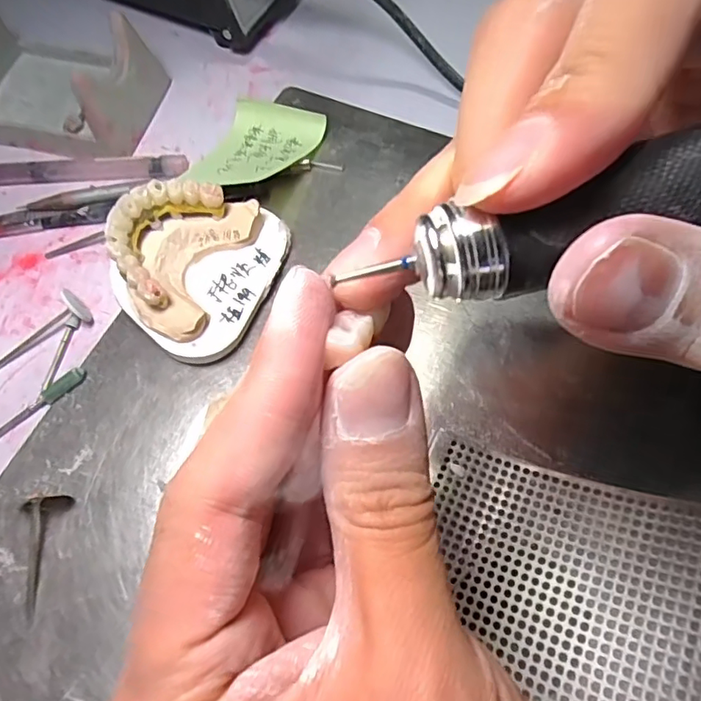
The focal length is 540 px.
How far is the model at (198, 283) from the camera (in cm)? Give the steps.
Edges: (106, 242), (291, 241)
True span ≈ 7.9 cm
Span in the image = √((291 - 106)² + (242 - 241)²) = 185 px
Depth = focal length · true span / span in the image = 540 · 7.9 / 185 = 23.1 cm
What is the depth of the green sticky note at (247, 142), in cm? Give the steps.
Edges: (184, 176), (325, 116)
True span ≈ 7.7 cm
Span in the image = √((325 - 184)² + (176 - 116)²) = 153 px
Depth = focal length · true span / span in the image = 540 · 7.7 / 153 = 27.2 cm
